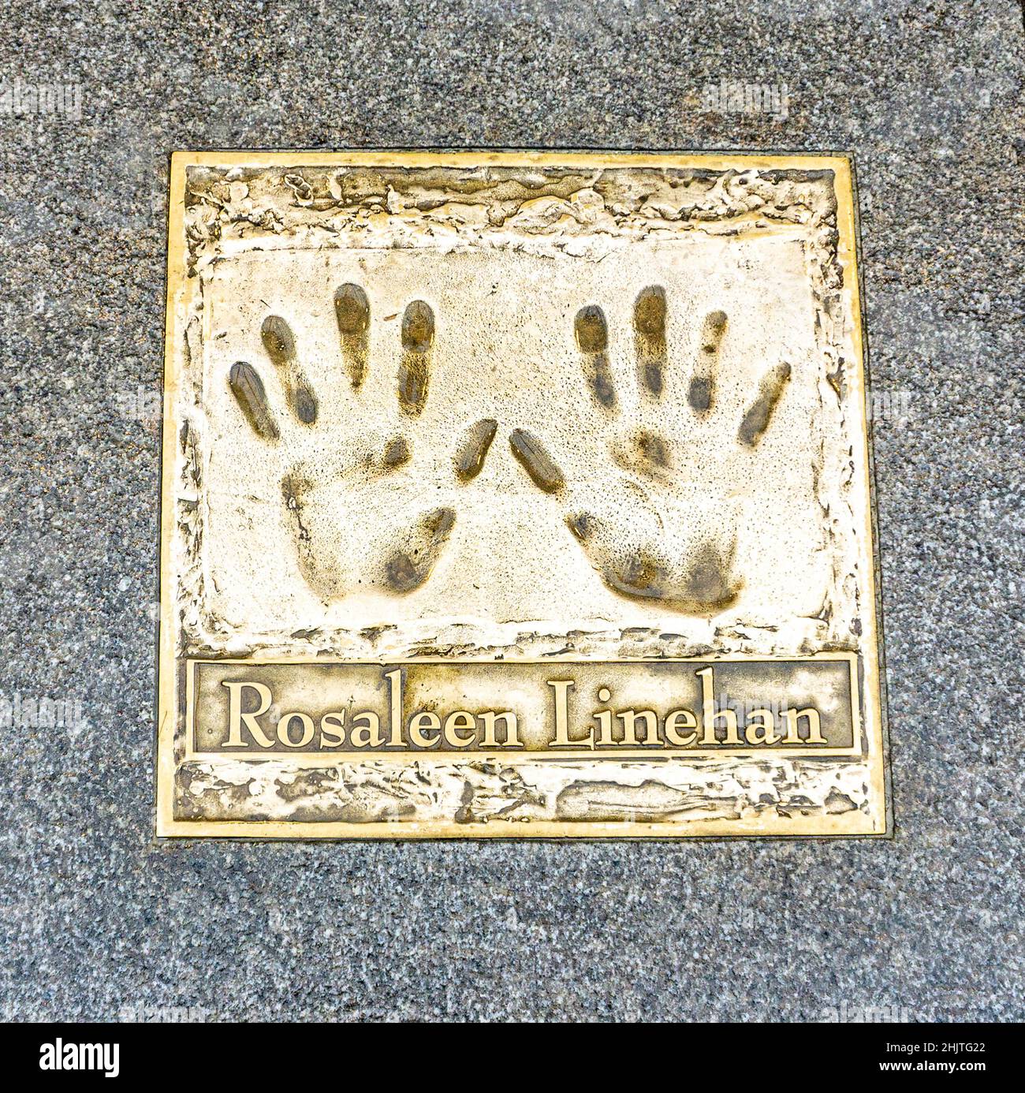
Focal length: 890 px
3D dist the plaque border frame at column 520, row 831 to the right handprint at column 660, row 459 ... 22 cm.
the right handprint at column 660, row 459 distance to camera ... 50 cm.
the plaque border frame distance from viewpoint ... 49 cm.
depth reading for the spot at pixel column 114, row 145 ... 51 cm.
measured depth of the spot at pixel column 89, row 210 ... 51 cm.
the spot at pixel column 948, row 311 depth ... 51 cm.
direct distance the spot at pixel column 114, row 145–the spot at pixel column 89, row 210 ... 4 cm.
